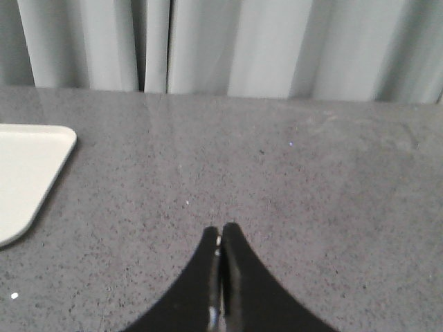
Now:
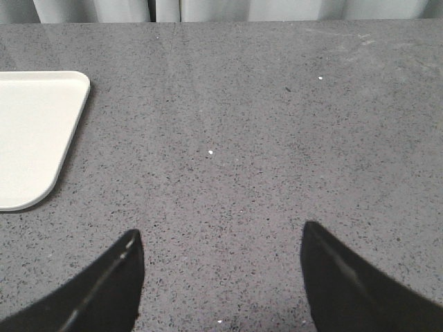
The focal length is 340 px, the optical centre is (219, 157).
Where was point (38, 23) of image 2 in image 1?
[32, 85]
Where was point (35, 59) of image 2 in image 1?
[26, 116]
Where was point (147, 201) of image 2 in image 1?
[121, 245]
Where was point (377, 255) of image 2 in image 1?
[345, 301]
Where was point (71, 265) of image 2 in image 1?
[36, 305]
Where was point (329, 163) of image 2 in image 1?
[299, 216]
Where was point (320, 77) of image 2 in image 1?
[291, 143]
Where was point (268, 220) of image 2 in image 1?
hidden
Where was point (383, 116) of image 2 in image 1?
[347, 178]
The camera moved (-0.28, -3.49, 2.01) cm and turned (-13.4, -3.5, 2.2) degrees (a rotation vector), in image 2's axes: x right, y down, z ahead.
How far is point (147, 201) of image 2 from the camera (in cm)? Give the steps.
In image 1: (121, 245)
Lens distortion: small
Without the rotation = (121, 245) rotated by (13.4, 3.5, -2.2) degrees = (148, 166)
Parallax in y = 166 - 201 = -35 px
Pixels from centre = 166 - 157 = 9 px
Depth = (focal length * move down - pixels from centre * move ahead) / parallax = (340 * (-3.49) - 9 * 2.01) / (-35) = (-1186.6 - 18.09) / (-35) = -1204.69 / (-35) = 34.4 cm
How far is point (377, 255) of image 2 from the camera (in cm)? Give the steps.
In image 1: (345, 301)
Lens distortion: small
Without the rotation = (345, 301) rotated by (13.4, 3.5, -2.2) degrees = (364, 212)
Parallax in y = 212 - 255 = -43 px
Pixels from centre = 212 - 157 = 55 px
Depth = (focal length * move down - pixels from centre * move ahead) / parallax = (340 * (-3.49) - 55 * 2.01) / (-43) = (-1186.6 - 110.55) / (-43) = -1297.15 / (-43) = 30.2 cm
